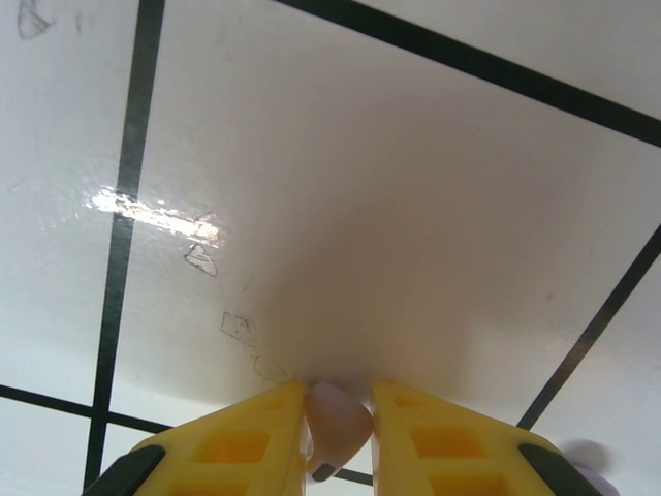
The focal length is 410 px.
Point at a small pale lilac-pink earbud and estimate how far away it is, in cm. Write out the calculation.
Position in the image: (338, 426)
Endpoints: (337, 387), (342, 466)
Size in the image = √((342 − 337)² + (466 − 387)²) = 79 px
Real size ≈ 1.7 cm
Depth = focal length × real size ÷ size in the image = 410 × 1.7 ÷ 79 = 8.8 cm
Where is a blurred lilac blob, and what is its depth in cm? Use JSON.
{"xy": [600, 482], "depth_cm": 9.9}
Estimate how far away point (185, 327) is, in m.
0.088
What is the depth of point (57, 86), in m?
0.068
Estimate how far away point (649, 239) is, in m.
0.078
